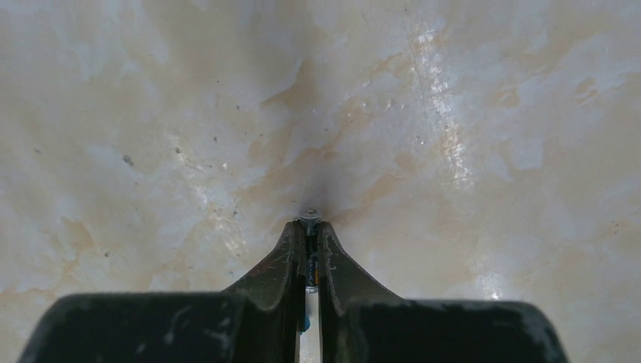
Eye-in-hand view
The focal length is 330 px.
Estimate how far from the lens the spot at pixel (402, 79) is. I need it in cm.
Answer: 13.0
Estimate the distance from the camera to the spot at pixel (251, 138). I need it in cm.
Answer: 14.4
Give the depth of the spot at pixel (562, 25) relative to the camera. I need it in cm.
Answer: 11.8
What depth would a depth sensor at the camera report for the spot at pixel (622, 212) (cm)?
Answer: 14.5
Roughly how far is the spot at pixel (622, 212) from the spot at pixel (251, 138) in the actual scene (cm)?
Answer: 16.9
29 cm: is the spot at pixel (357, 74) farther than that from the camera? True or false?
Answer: False
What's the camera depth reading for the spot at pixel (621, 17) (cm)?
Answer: 11.6
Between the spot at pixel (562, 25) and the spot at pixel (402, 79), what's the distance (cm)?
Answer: 5.9
